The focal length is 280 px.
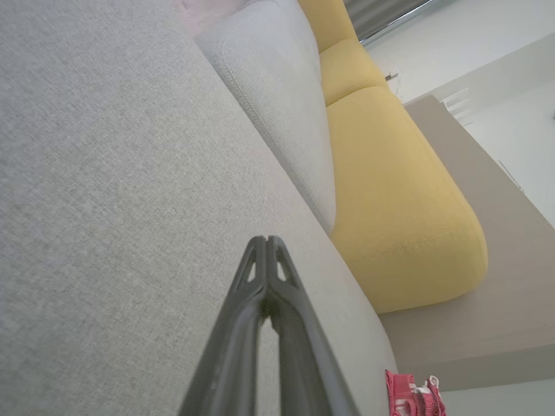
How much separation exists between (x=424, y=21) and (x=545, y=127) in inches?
73.28

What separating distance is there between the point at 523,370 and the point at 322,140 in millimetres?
848

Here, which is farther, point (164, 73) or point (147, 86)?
point (164, 73)

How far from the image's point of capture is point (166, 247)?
0.614 feet

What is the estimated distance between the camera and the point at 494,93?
1.746m

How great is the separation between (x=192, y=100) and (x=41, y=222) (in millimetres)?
197

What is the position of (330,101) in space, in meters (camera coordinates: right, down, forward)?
(0.305, -0.612, 1.659)

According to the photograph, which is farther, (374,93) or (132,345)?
(374,93)

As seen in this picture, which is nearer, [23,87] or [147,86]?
[23,87]

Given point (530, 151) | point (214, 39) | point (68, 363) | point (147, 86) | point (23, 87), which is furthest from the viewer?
point (530, 151)

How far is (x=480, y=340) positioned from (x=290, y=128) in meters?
0.757

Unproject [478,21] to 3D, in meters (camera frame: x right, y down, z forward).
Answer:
(1.484, -1.380, 2.124)

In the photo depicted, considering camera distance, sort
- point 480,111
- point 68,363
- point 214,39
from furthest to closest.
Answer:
point 480,111 > point 214,39 > point 68,363

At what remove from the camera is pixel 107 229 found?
15.7 cm

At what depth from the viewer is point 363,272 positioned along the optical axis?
2.592ft

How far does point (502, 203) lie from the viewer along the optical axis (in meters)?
1.007

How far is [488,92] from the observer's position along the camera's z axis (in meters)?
1.748

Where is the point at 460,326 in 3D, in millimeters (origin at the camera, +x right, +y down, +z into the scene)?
(525, 341, 803)

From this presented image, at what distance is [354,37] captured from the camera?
2.549 metres

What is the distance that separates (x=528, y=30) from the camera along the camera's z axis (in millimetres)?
1681

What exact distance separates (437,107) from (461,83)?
0.952 ft

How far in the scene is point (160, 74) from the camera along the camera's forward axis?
25.5 cm

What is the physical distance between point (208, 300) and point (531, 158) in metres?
1.767
